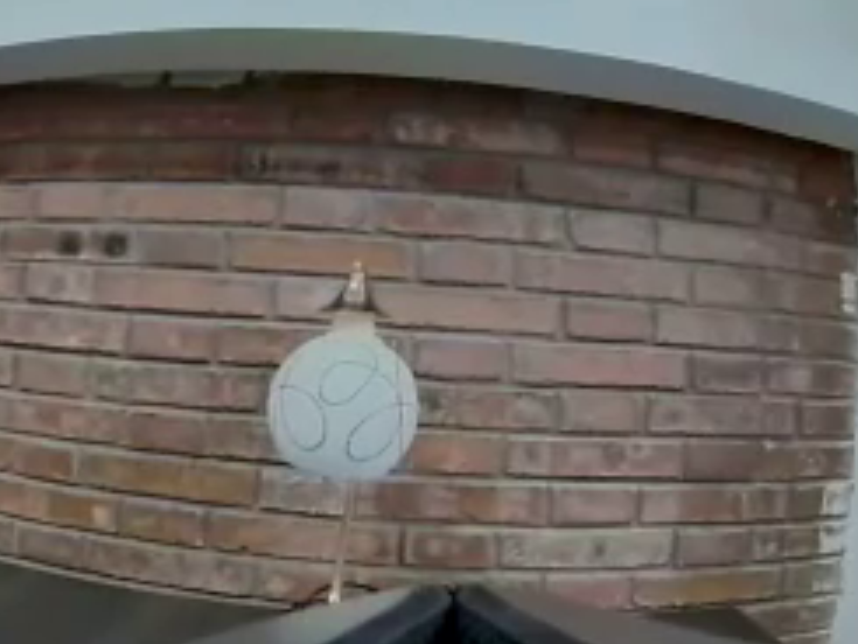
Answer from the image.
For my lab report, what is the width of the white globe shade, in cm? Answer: Probably around 12.5 centimeters.
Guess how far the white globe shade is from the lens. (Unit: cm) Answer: I'd say 40.8 centimeters.
